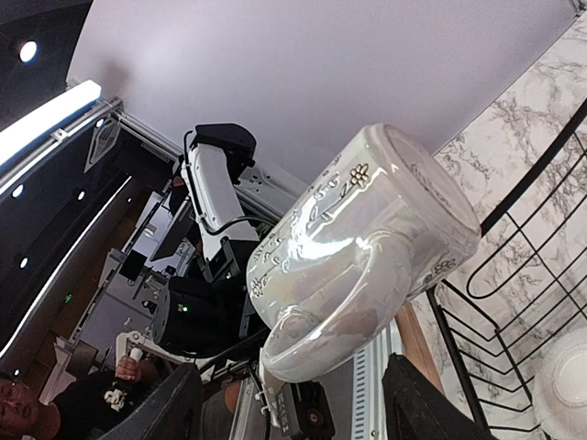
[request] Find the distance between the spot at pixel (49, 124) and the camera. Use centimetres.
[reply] 52.0
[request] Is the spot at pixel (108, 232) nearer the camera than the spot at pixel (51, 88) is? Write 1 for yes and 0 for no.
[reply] 0
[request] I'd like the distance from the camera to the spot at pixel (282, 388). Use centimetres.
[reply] 21.0
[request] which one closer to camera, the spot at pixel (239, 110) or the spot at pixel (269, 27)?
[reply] spot at pixel (269, 27)
